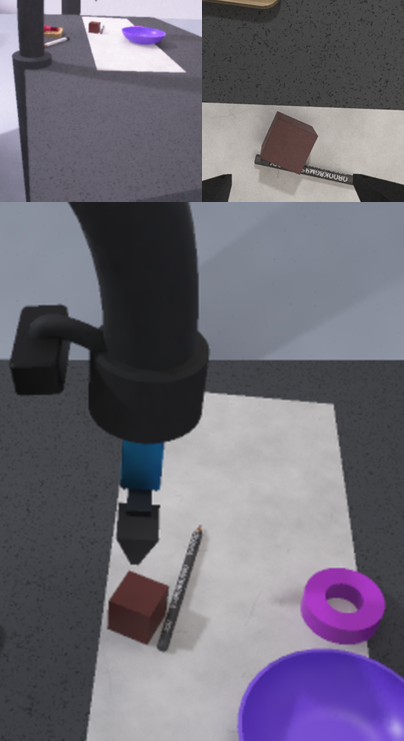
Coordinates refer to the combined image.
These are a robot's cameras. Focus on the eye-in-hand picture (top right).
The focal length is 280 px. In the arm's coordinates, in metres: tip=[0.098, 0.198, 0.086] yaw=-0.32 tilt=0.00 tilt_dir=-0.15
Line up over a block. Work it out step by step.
Block: pixel (288, 143)
Where the gripper would land: (286, 140)
Offset right in the picture: about 0.002 m
Offset up in the picture: about -0.003 m
Picture right, in the arm's axes = (cos(yaw), sin(yaw)) = (cos(-0.32), sin(-0.32)) = (0.949, -0.315)
Picture up, in the arm's axes = (-sin(yaw), cos(yaw)) = (0.315, 0.949)
Move = offset right * picture right + offset up * picture up = 0.002 * (0.949, -0.315) + (-0.003) * (0.315, 0.949) = (0.001, -0.003) m
Goal = tip + move = (0.098, 0.198) + (0.001, -0.003) = (0.099, 0.195) m
Distance to move = sqrt(0.001^2 + (-0.003)^2) = 0.003 m
Lined up before the move (within 0.02 m)? 0.003 < 0.02, so yes
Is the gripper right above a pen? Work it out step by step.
Pen: pixel (312, 171)
Where the gripper would land: (286, 140)
Offset right in the picture: about 0.026 m
Offset up in the picture: about -0.038 m
Picture right, in the arm's axes = (cos(yaw), sin(yaw)) = (cos(-0.32), sin(-0.32)) = (0.949, -0.315)
Picture up, in the arm's axes = (-sin(yaw), cos(yaw)) = (0.315, 0.949)
Move = offset right * picture right + offset up * picture up = 0.026 * (0.949, -0.315) + (-0.038) * (0.315, 0.949) = (0.013, -0.044) m
Goal = tip + move = (0.098, 0.198) + (0.013, -0.044) = (0.111, 0.154) m
Distance to move = sqrt(0.013^2 + (-0.044)^2) = 0.046 m
Lined up (within 0.02 m)? 0.046 >= 0.02, so no
